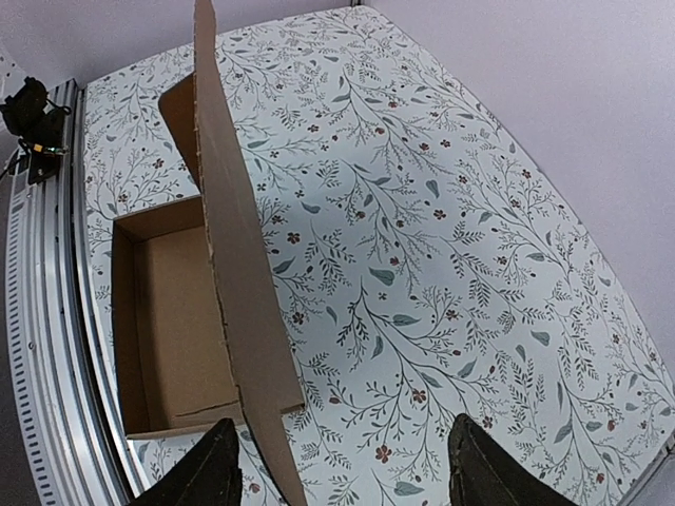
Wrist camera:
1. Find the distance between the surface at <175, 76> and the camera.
About 60.4 centimetres
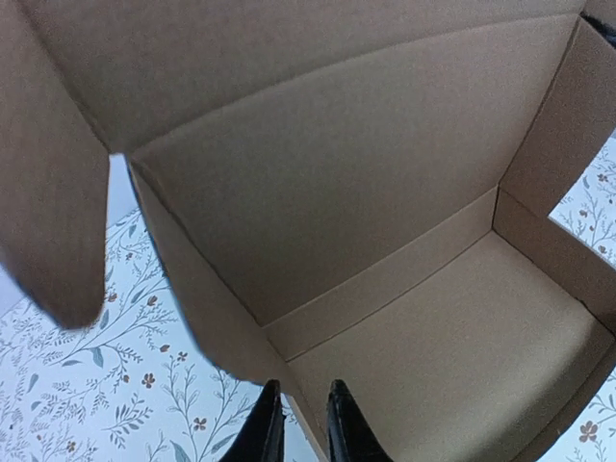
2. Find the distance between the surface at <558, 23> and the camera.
About 12.0 centimetres
